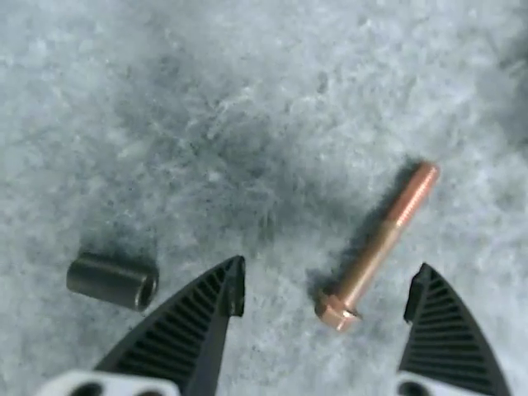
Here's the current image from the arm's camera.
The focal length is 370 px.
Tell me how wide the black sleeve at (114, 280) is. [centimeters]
Around 1.8cm.

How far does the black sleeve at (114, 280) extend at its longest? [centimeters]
Around 3.7cm.

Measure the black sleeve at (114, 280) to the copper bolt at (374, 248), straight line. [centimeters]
Around 10.6cm.

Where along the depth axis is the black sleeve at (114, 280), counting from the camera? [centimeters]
Around 15.3cm.

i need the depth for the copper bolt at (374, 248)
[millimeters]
Around 146mm.

